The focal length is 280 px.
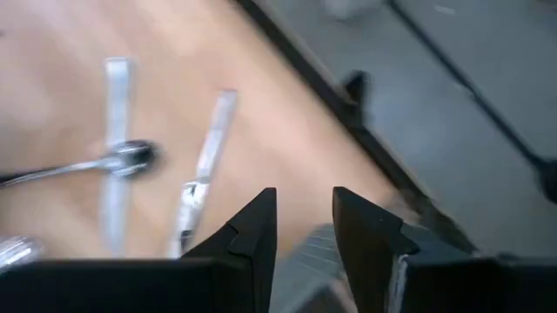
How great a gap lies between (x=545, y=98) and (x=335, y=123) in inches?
79.62

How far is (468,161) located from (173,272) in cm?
173.7

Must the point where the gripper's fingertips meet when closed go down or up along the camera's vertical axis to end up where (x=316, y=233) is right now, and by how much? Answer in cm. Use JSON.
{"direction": "down", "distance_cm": 7.1}

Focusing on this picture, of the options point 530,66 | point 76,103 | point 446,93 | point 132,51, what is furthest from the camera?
point 530,66

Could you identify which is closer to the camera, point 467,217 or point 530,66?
point 467,217

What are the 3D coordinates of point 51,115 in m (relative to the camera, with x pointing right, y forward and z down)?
(-0.234, 0.291, -0.041)

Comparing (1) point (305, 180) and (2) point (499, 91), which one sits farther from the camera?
(2) point (499, 91)

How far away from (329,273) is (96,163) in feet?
0.832

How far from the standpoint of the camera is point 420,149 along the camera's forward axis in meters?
1.406

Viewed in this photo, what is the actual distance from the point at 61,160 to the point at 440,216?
42.9cm

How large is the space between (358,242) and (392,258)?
0.019 m

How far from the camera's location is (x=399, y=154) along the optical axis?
1.374 metres

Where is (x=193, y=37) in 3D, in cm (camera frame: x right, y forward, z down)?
(-10.2, 34.5, -14.3)

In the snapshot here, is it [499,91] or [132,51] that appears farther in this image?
[499,91]

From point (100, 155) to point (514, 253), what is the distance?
1813mm

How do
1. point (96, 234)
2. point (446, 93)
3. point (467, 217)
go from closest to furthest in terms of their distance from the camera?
point (96, 234) → point (467, 217) → point (446, 93)

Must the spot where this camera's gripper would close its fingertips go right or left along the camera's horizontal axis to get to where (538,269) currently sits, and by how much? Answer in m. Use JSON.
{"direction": "right", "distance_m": 0.021}

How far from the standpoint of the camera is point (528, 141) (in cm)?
156.7

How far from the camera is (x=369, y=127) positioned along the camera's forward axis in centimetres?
34.6

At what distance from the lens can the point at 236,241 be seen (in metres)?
0.065

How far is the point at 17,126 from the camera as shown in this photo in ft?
0.923

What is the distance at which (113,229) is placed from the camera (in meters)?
0.281

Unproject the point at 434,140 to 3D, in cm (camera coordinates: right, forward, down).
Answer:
(80.3, 143.4, -7.1)

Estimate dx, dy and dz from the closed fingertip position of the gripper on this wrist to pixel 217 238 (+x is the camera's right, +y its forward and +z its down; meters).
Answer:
(-0.025, -0.042, 0.001)

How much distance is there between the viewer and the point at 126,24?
1.082 ft

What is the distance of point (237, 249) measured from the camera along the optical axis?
6.2 centimetres

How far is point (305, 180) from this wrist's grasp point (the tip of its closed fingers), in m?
0.231
